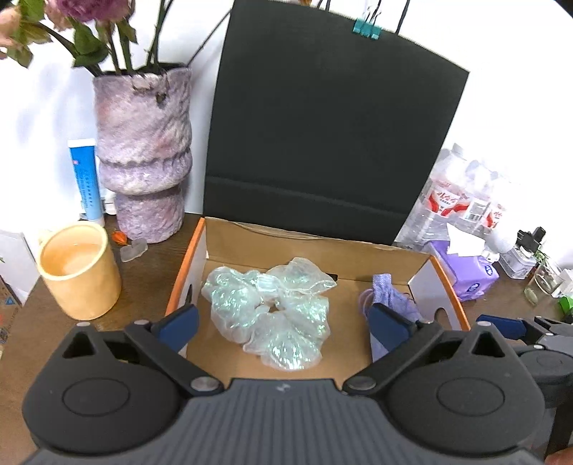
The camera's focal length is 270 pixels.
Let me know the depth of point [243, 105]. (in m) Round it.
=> It's roughly 0.24 m from the lens.
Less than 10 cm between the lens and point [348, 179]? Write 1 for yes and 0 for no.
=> 0
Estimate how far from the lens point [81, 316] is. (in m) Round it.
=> The camera is 0.24 m from point [81, 316].
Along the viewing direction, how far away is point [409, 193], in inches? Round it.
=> Somewhere near 12 in.
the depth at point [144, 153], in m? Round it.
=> It's about 0.26 m away.
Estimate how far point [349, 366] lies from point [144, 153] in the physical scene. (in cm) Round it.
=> Approximately 34 cm.
